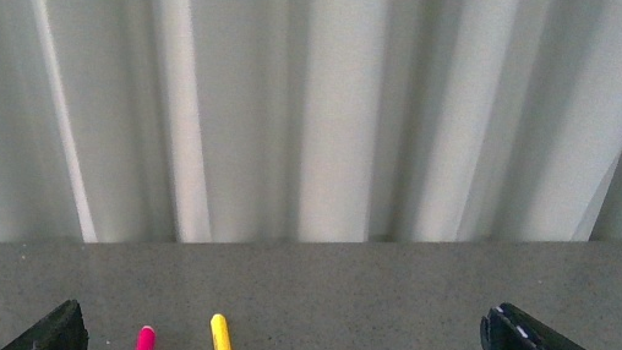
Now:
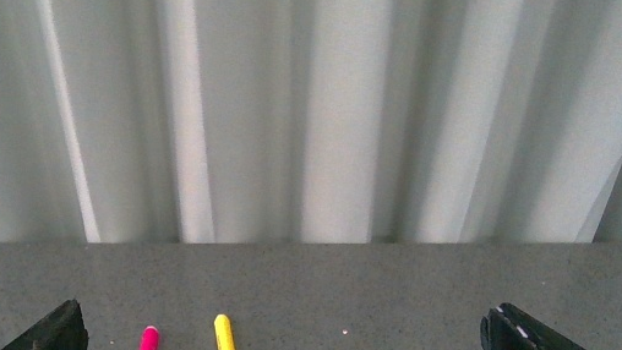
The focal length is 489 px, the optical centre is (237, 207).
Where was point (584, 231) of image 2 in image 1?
[581, 230]
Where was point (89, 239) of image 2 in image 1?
[86, 239]
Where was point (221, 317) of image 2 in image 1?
[217, 317]
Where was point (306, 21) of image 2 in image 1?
[302, 20]
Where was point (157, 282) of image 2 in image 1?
[153, 281]
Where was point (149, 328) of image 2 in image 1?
[146, 328]
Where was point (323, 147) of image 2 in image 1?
[320, 146]
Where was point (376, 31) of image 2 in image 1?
[372, 30]
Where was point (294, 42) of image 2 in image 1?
[290, 41]
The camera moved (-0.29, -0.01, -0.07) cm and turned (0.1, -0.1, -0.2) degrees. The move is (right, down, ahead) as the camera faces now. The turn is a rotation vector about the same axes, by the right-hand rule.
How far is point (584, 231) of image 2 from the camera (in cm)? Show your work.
Same point in image 1: (581, 230)
Lens distortion: small
Corrected for the turn = (581, 230) rotated by (-0.1, 0.1, 0.2) degrees = (582, 232)
Disparity in x = 582 − 584 = -2 px, too small to triangulate
Estimated depth ≈ 63.9 cm
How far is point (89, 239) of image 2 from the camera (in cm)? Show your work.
Same point in image 1: (86, 239)
Lens distortion: small
Corrected for the turn = (86, 239) rotated by (-0.1, 0.1, 0.2) degrees = (87, 239)
Disparity in x = 87 − 89 = -2 px, too small to triangulate
Estimated depth ≈ 66.6 cm
